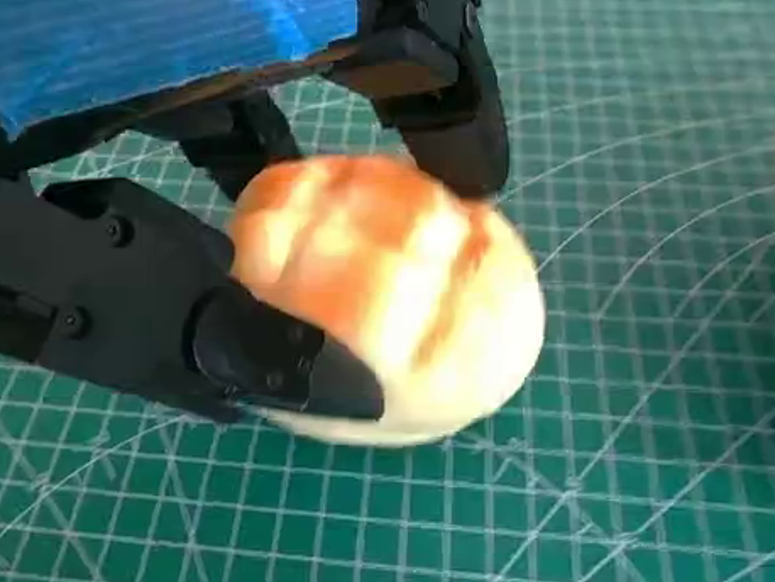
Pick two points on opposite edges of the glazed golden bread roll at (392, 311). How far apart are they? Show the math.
Actual size ≈ 6.5 cm
Edge pixels: (365, 157), (416, 441)
Apparent size = sqrt((416 - 365)^2 + (441 - 157)^2) = 289 px
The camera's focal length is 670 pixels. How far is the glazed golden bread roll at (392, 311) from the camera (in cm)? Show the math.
Distance from the camera = focal length * actual size / apparent size = 670 * 6.5 / 289 = 15.1 cm
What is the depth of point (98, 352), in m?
0.080
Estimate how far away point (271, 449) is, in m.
0.163
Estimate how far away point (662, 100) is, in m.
0.237
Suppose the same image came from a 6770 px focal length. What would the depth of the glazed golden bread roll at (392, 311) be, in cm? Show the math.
Distance from the camera = focal length * actual size / apparent size = 6770 * 6.5 / 289 = 152.3 cm
